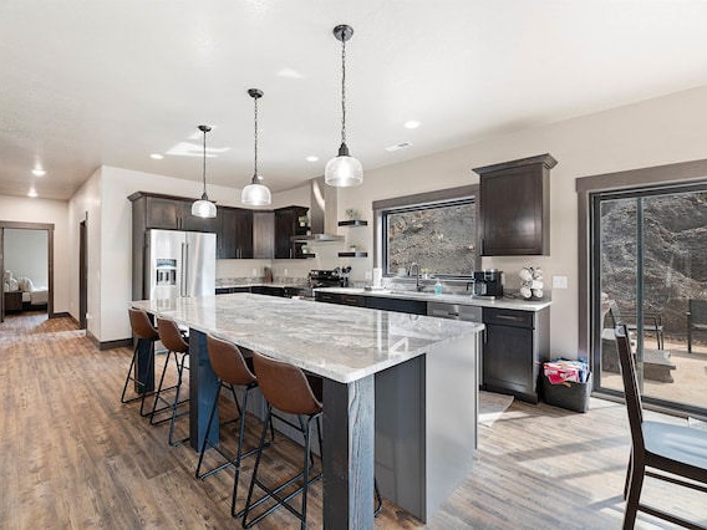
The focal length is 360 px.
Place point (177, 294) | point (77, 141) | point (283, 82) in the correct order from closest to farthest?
1. point (283, 82)
2. point (77, 141)
3. point (177, 294)

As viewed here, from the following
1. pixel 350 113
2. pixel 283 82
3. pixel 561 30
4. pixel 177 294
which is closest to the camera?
pixel 561 30

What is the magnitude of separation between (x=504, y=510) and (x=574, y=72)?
2.94 m

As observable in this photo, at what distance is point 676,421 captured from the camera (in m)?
2.92

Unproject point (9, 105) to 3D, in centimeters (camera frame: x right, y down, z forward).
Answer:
(-305, -142, 319)

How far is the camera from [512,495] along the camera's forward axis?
6.57 feet

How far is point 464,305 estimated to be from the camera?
3.63m

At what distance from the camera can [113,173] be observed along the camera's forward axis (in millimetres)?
5328

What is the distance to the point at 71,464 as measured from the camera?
232 cm

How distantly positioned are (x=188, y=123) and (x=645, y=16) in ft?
12.1

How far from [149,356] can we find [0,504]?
1.50 m

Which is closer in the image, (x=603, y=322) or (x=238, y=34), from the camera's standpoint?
(x=238, y=34)

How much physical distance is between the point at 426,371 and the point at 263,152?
3759 mm

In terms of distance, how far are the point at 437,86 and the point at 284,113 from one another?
4.70 feet

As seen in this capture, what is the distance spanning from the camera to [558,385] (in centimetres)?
320

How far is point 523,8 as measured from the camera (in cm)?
200

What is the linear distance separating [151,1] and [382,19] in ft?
4.17

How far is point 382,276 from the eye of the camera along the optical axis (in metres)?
5.25

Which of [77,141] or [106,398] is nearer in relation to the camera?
[106,398]

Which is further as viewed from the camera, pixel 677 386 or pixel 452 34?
pixel 677 386

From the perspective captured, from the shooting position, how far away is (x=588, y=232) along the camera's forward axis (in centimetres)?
342

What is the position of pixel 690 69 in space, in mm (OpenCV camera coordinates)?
(2450, -1426, 2619)

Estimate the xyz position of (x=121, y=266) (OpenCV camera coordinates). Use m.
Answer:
(-3.52, 0.03, 5.46)
